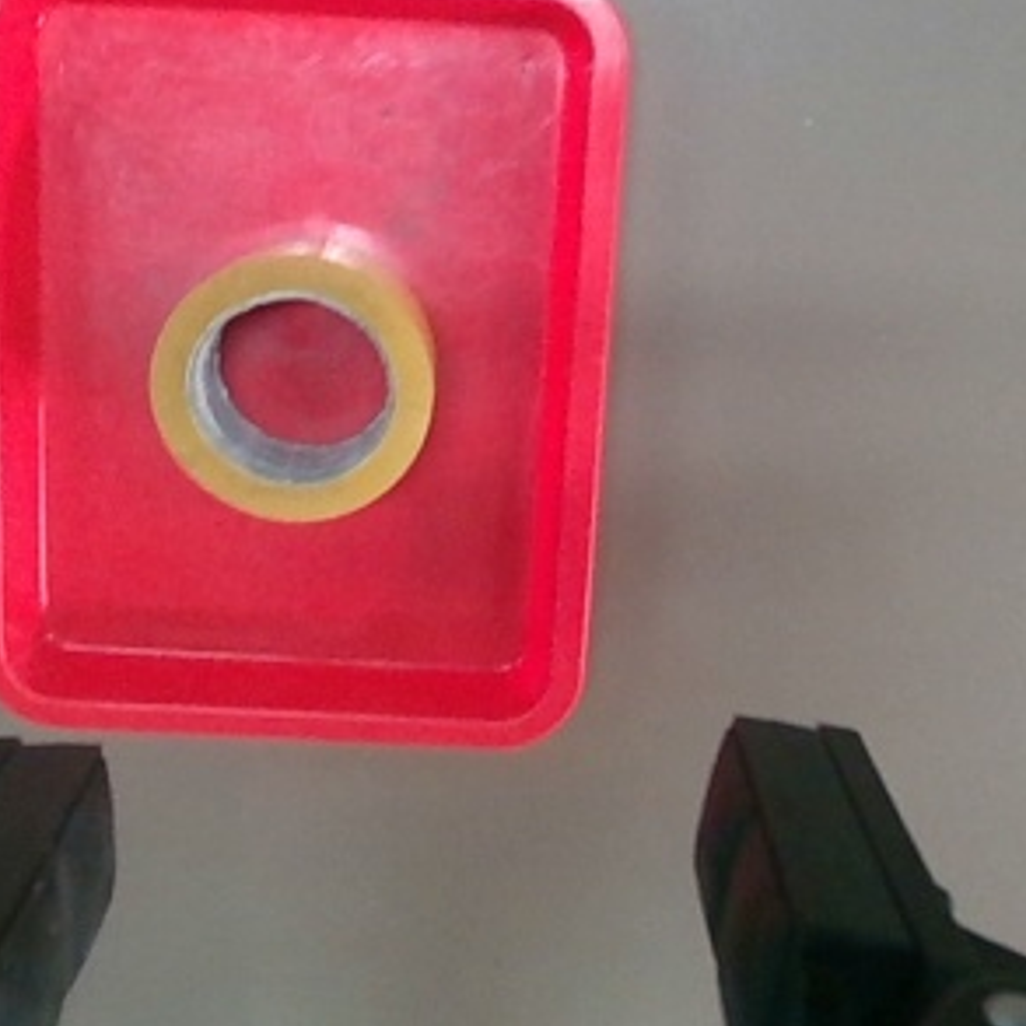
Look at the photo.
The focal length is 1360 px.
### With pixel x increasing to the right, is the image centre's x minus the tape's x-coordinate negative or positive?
positive

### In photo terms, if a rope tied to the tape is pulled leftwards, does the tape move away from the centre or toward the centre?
away from the centre

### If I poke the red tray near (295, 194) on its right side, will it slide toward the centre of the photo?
no

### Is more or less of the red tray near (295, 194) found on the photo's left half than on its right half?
more

